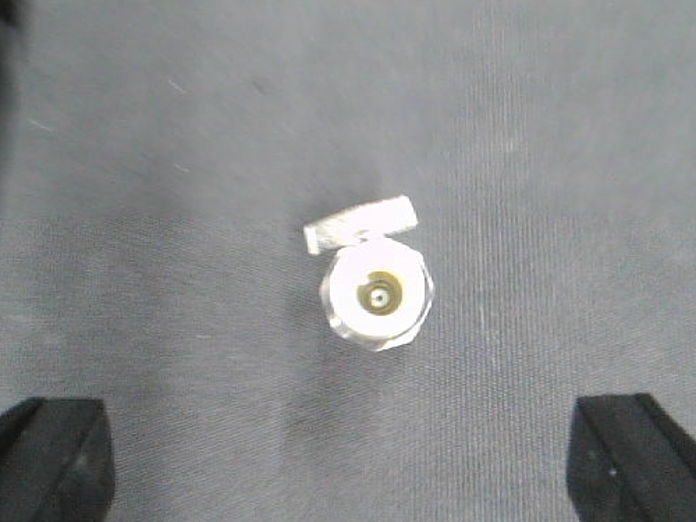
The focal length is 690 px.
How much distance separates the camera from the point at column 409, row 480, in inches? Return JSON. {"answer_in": 12.2}
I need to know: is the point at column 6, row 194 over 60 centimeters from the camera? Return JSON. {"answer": false}
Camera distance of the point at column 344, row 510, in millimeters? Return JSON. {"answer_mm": 310}
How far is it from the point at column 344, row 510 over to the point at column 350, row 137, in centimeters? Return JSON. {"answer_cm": 17.4}
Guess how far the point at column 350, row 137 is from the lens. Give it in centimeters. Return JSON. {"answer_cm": 33.7}
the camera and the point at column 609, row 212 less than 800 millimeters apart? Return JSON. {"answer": true}
